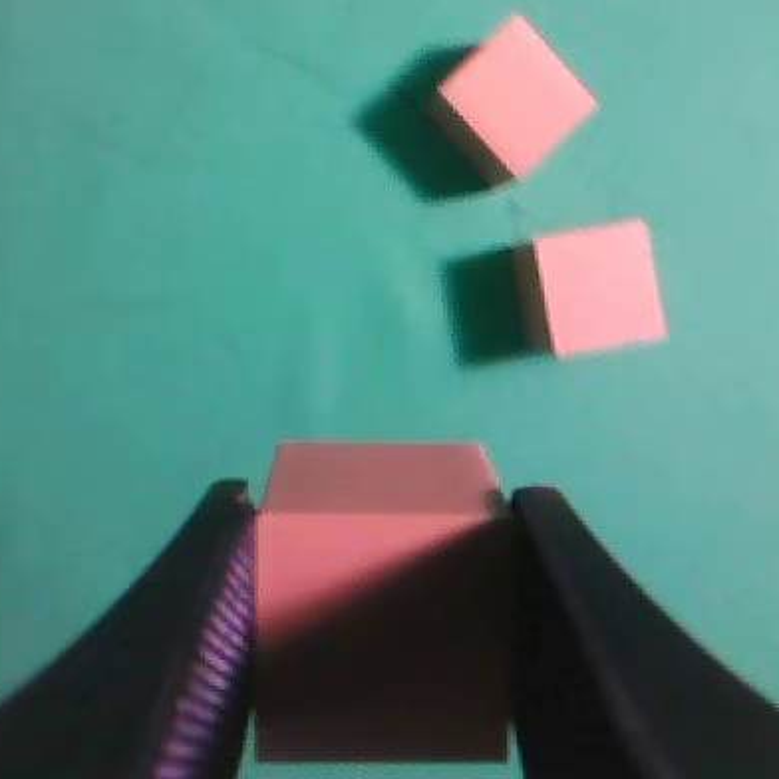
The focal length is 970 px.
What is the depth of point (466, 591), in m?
0.106
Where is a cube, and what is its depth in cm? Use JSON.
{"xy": [380, 539], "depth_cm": 10.5}
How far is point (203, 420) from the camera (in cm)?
27.3
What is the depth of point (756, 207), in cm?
29.4
